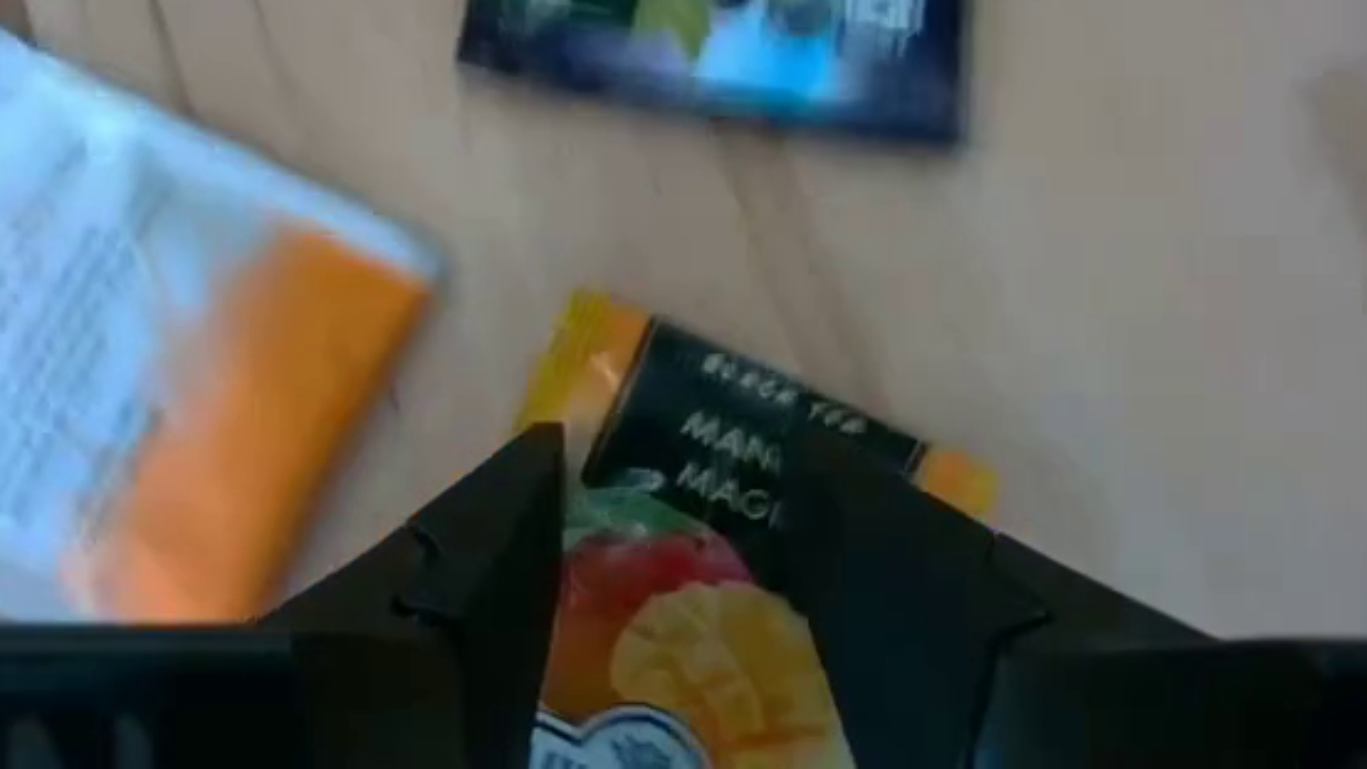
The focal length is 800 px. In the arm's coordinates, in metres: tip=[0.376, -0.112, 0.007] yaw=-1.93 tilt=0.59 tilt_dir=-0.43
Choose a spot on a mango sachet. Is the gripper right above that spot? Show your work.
Mango sachet: pixel (611, 411)
Where the gripper would land: (689, 469)
Gap right in the picture ≈ -0.010 m
Gap up in the picture ≈ 0.008 m
Picture right, in the arm's axes = (cos(yaw), sin(yaw)) = (cos(-1.93), sin(-1.93)) = (-0.352, -0.936)
Picture up, in the arm's axes = (-sin(yaw), cos(yaw)) = (0.936, -0.352)
Move = gap right · picture right + gap up · picture up = -0.010 · (-0.352, -0.936) + 0.008 · (0.936, -0.352) = (0.011, 0.007) m
New position = tip + move = (0.376, -0.112) + (0.011, 0.007) = (0.387, -0.105) m
Distance to move = √(0.011² + 0.007²) = 0.013 m
Lined up (within 0.02 m)? 0.013 < 0.02, so yes
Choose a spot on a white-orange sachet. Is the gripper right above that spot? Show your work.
White-orange sachet: pixel (92, 424)
Where the gripper would land: (689, 469)
Gap right in the picture ≈ -0.079 m
Gap up in the picture ≈ 0.006 m
Picture right, in the arm's axes = (cos(yaw), sin(yaw)) = (cos(-1.93), sin(-1.93)) = (-0.352, -0.936)
Picture up, in the arm's axes = (-sin(yaw), cos(yaw)) = (0.936, -0.352)
Move = gap right · picture right + gap up · picture up = -0.079 · (-0.352, -0.936) + 0.006 · (0.936, -0.352) = (0.033, 0.072) m
New position = tip + move = (0.376, -0.112) + (0.033, 0.072) = (0.409, -0.040) m
Distance to move = √(0.033² + 0.072²) = 0.079 m
Lined up (within 0.02 m)? 0.079 ≥ 0.02, so no
